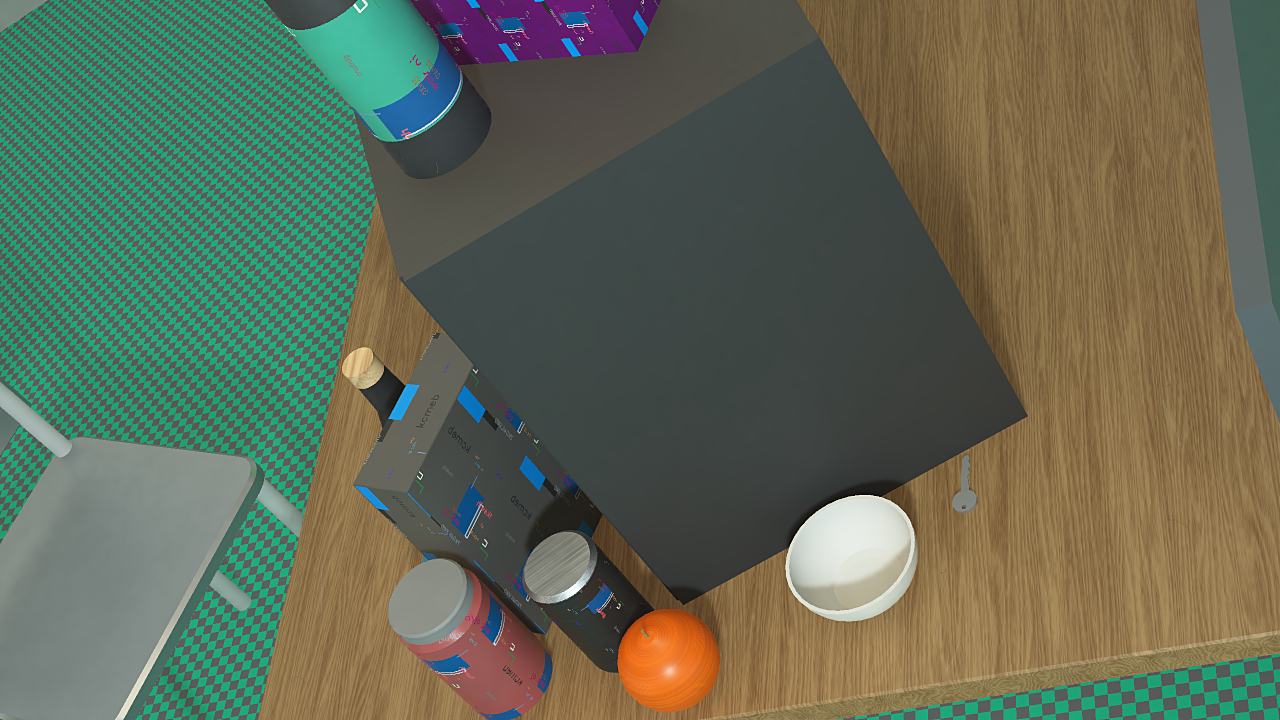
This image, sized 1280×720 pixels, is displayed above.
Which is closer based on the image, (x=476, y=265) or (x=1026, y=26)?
(x=476, y=265)

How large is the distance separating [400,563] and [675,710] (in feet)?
1.22

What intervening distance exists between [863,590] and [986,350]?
210mm

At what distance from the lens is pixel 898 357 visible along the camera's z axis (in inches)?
58.76

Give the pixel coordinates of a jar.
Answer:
(470, 639)

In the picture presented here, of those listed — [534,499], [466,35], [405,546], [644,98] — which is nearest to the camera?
[644,98]

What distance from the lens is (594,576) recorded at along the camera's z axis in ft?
5.01

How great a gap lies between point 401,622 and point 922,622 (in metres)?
0.40

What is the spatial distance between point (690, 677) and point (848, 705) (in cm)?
12.2

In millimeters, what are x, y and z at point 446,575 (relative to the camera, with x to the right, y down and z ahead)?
(-152, 170, 1557)

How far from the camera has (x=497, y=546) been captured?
160.6 centimetres

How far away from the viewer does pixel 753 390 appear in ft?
4.84

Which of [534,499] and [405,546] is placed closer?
[534,499]

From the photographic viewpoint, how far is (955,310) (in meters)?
1.48

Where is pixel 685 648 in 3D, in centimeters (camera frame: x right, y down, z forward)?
(3.5, 22.0, 151.1)

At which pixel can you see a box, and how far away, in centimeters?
(471,478), 157.3 centimeters

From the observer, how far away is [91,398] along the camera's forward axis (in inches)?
148.68

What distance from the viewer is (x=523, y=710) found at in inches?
63.69

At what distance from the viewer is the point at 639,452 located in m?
1.49
